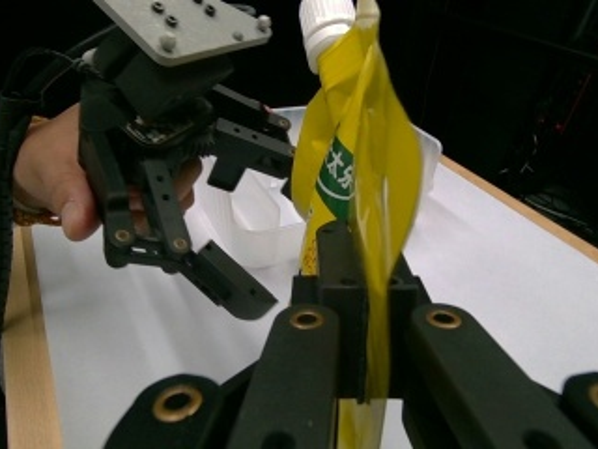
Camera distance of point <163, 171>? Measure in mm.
184 mm.
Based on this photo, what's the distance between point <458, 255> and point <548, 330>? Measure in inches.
roughly 4.2 in
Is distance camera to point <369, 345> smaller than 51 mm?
no
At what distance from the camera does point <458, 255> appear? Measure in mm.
Roughly 417 mm from the viewpoint.
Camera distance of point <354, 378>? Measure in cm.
Close to 7.8 cm.
